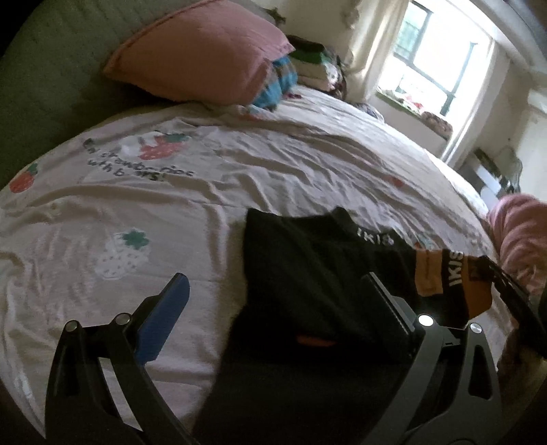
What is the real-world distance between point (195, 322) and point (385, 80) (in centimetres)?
351.1

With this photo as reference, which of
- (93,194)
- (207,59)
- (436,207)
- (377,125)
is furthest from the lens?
(377,125)

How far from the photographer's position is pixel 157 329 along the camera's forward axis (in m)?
0.071

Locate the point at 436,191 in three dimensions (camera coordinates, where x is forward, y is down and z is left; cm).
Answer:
(66.9, -11.1, -66.9)

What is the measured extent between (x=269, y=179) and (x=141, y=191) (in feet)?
0.698

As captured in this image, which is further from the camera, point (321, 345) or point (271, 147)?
point (271, 147)

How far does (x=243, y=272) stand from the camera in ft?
0.762

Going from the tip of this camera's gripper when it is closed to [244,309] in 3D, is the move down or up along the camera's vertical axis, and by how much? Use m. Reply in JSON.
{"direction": "down", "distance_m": 0.055}

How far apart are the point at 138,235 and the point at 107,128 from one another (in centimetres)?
28.5

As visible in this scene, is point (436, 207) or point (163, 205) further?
point (436, 207)

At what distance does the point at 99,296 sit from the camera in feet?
0.488

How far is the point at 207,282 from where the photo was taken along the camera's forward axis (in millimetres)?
209

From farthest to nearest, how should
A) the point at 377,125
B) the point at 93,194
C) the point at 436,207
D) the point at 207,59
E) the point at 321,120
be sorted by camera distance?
1. the point at 377,125
2. the point at 321,120
3. the point at 436,207
4. the point at 207,59
5. the point at 93,194

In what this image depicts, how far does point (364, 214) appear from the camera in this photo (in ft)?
1.250

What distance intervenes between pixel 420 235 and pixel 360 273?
259mm

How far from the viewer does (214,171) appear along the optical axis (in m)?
0.335

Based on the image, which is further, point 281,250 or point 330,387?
point 281,250

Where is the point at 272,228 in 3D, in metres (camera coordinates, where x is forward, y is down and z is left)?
(0.280, 0.013, 0.000)

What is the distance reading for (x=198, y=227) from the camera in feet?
0.830

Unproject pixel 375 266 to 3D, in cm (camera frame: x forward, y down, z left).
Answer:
(28.1, 7.1, -15.2)

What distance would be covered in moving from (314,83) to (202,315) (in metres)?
1.720

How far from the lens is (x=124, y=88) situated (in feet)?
1.298

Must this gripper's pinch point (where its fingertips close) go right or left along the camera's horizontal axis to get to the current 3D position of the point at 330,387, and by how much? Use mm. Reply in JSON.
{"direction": "right", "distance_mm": 53}

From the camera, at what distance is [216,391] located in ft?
0.382

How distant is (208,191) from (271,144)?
0.222 meters

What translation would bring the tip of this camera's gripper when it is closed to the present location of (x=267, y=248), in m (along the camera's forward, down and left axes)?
(0.123, 0.001, 0.007)

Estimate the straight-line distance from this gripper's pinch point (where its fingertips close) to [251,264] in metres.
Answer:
0.103
